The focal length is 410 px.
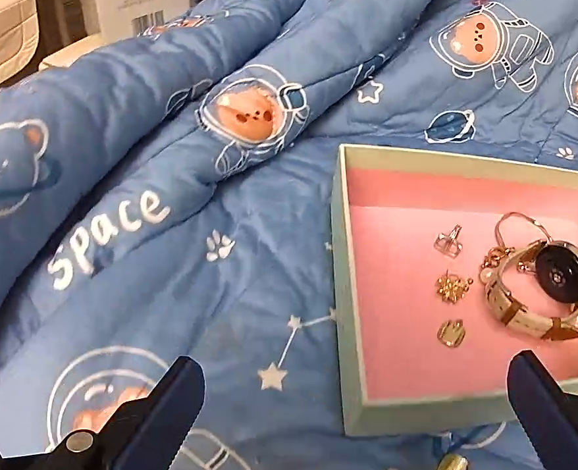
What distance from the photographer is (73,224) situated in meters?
0.196

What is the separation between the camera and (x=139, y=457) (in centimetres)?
7.3

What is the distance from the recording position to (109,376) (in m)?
0.158

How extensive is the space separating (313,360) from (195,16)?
29.9 cm

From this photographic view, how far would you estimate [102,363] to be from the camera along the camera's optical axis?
6.28 inches

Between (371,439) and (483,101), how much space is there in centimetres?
28.9

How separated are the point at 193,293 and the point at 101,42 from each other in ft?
1.242

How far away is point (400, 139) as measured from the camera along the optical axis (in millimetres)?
308

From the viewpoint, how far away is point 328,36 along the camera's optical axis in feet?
0.852

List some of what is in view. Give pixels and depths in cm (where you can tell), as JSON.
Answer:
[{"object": "quilt", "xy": [127, 261], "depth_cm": 19.3}, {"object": "watch", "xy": [555, 272], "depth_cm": 20.0}, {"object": "silver ring", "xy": [449, 241]}, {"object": "pink-lined box", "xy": [350, 300], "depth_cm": 15.9}, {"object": "gold snowflake earring", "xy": [451, 287], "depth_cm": 21.3}]

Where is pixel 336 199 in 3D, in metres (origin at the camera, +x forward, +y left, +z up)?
(0.212, -0.025, 0.019)

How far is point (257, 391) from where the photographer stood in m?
0.170

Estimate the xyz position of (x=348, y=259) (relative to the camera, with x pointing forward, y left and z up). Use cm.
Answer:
(17.0, -2.5, -1.0)

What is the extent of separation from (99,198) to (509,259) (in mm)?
232

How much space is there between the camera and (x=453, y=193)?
24.7 cm

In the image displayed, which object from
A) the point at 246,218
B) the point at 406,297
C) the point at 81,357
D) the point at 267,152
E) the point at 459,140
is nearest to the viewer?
the point at 81,357

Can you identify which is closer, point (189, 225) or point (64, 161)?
point (64, 161)

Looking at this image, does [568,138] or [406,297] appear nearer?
[406,297]
